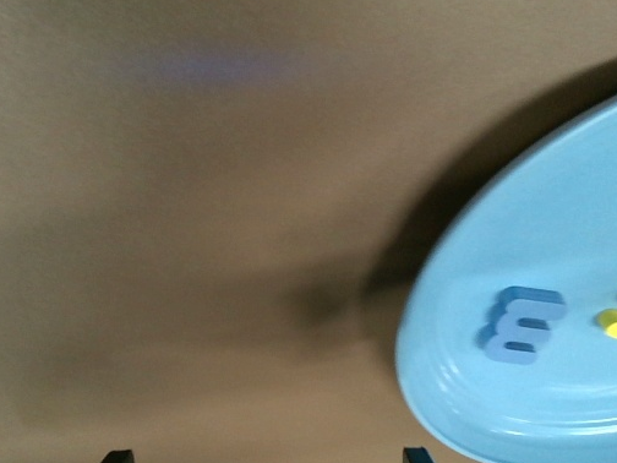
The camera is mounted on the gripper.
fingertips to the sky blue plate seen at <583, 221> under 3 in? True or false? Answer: False.
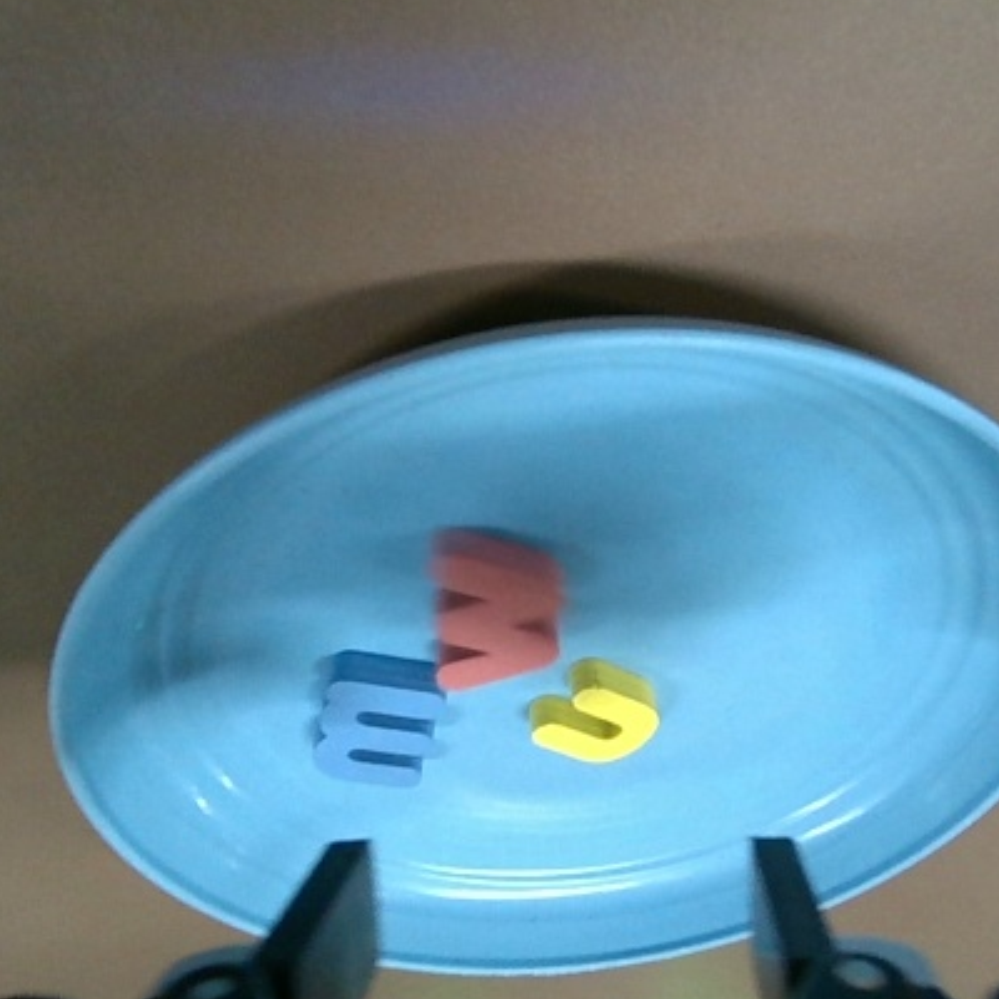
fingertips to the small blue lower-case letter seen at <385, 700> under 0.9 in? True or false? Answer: False.
